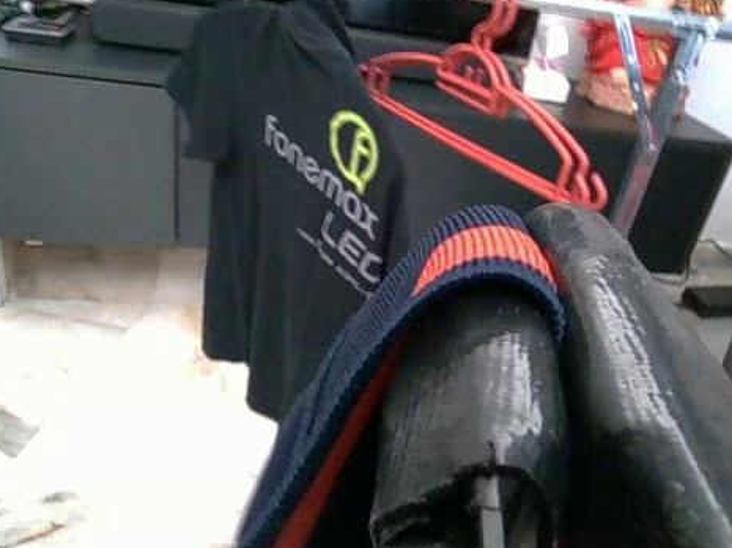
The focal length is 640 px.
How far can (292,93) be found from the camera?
67.4 cm

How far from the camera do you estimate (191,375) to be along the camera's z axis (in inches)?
51.02

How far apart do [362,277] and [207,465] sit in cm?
61.9

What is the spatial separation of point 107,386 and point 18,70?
577 mm

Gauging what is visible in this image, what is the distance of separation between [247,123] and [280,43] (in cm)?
12.3

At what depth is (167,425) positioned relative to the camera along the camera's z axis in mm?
1184

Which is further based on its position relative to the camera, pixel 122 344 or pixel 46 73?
pixel 122 344

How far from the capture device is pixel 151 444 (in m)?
1.144

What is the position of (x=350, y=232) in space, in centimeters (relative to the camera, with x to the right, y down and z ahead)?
(-1.5, -4.3, 65.5)

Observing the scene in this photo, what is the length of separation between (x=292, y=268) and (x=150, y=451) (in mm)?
560

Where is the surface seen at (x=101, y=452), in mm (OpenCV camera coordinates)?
(-441, 299, 1122)

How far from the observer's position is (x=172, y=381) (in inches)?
50.34

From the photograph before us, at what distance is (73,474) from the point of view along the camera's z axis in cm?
108.0

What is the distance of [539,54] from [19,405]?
4.140ft

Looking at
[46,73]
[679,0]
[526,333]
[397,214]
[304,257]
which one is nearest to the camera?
[526,333]

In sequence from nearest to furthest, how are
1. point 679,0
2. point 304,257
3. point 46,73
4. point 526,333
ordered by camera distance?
1. point 526,333
2. point 304,257
3. point 46,73
4. point 679,0

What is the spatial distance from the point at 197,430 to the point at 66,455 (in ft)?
0.678

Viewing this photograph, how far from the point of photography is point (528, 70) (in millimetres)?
1388

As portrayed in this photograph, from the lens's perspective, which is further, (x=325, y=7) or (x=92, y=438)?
(x=92, y=438)

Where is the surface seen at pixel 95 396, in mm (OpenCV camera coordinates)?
(-495, 223, 1227)

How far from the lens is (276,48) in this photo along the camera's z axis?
67.7cm

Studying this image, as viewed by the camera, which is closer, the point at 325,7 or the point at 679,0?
the point at 325,7

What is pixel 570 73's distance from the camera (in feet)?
5.181
